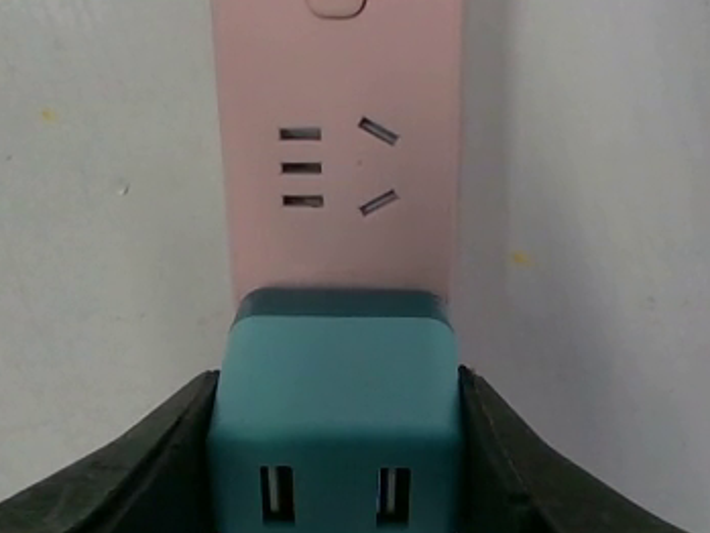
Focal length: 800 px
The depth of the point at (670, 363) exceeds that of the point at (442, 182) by 44 millimeters.
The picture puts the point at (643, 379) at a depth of 193 millimeters.
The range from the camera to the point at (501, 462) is 98 millimeters.
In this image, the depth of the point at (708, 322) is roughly 186 millimeters.
